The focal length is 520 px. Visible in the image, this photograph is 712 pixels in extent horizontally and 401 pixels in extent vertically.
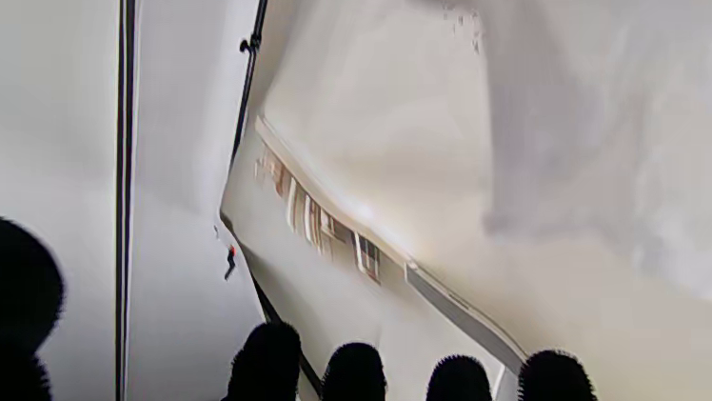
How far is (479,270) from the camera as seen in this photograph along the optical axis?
0.607 meters

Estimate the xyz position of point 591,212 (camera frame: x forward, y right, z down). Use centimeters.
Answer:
(52.3, 21.3, 1.4)

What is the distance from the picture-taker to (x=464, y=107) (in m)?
0.637

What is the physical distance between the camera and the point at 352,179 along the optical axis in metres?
0.749

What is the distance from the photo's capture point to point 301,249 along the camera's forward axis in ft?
2.693

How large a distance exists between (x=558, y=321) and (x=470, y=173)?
18.1 cm

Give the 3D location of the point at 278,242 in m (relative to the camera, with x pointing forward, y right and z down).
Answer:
(0.858, -0.131, 0.070)

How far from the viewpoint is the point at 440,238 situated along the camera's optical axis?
640mm

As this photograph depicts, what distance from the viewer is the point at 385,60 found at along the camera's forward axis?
0.726 m

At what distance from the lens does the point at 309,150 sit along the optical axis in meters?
0.809

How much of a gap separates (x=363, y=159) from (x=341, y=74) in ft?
0.441

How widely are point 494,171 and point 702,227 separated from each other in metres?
0.188

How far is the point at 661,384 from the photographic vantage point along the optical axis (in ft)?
1.595

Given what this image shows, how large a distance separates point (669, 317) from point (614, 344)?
2.03 inches

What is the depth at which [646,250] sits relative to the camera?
497mm

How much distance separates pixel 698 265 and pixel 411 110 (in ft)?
1.132

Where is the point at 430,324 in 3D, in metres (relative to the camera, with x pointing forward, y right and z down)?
(0.663, 0.090, 0.156)
